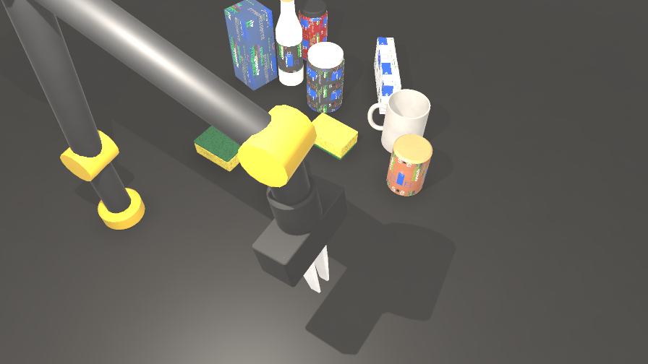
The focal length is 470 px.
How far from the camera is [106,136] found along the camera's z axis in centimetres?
76.5

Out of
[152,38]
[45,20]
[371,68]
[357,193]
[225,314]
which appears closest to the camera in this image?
[152,38]

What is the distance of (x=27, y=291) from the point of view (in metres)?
0.811

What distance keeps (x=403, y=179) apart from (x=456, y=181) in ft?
0.456

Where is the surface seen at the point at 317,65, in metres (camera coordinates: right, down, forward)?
(-0.014, -0.243, 0.979)

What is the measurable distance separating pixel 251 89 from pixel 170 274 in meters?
0.500

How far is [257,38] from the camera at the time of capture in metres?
1.033

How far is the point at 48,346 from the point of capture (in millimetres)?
755

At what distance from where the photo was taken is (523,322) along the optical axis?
0.790 metres

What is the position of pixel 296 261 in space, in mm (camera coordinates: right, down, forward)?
(-34, 97, 569)

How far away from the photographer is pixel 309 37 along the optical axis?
1130 millimetres

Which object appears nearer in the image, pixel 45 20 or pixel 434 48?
pixel 45 20

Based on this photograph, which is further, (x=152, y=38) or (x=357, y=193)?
(x=357, y=193)

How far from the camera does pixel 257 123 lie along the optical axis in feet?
1.559

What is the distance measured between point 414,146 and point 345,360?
1.303ft

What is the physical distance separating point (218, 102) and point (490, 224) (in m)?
0.632

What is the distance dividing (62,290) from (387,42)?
33.36 inches

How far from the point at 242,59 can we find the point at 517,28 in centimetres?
76.7

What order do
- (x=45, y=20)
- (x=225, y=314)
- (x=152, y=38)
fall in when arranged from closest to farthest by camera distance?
(x=152, y=38) → (x=45, y=20) → (x=225, y=314)

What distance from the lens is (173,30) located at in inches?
49.97

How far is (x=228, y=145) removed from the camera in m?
0.972

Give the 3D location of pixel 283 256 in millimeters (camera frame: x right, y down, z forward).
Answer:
(-48, 89, 557)

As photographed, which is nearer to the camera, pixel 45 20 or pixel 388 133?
pixel 45 20
